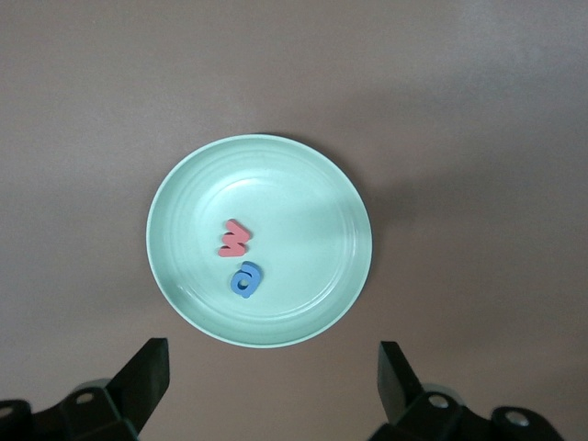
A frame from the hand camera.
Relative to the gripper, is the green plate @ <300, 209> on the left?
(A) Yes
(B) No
B
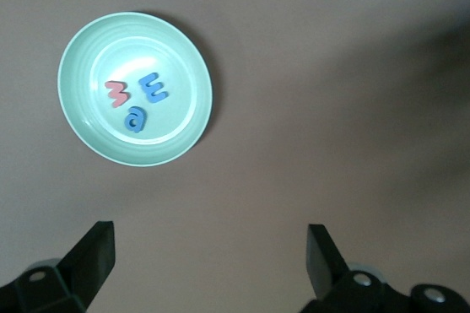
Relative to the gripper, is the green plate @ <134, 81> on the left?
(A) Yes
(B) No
A
